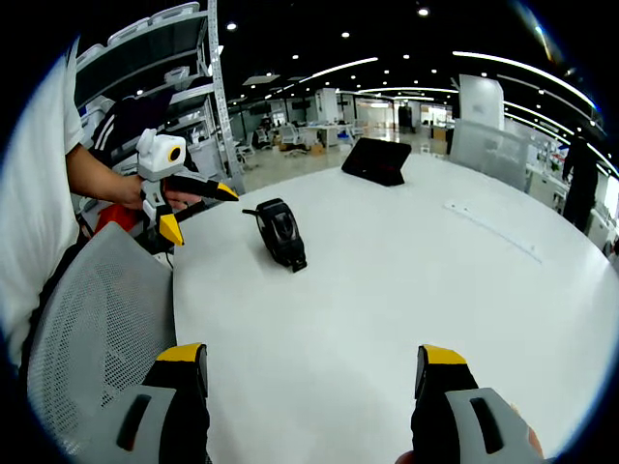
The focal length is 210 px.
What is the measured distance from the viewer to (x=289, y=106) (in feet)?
15.99

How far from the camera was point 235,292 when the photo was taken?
267mm

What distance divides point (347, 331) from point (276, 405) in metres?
0.11

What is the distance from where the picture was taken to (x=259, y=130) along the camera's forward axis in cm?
480.4

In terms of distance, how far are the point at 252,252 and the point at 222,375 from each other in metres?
0.21

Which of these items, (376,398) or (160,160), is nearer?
(376,398)

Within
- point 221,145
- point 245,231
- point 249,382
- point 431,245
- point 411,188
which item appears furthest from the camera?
point 221,145

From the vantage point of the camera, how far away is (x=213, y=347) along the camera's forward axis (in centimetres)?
19.5

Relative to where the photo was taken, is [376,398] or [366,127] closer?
[376,398]

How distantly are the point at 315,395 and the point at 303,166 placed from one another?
3364 mm

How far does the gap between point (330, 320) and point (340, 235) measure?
6.62 inches

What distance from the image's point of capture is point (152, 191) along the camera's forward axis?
21.8 centimetres

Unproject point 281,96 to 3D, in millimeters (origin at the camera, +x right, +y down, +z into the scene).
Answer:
(-870, -4312, 4700)

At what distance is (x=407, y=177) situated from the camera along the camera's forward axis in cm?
56.6

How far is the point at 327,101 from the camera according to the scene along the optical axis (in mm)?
4576

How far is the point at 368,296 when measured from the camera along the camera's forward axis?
23.6 centimetres

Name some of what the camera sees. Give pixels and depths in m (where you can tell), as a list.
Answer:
- grey mesh chair (88, 329)
- tape measure (280, 232): 0.278 m

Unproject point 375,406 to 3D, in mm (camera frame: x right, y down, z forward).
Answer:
(55, 140, 132)
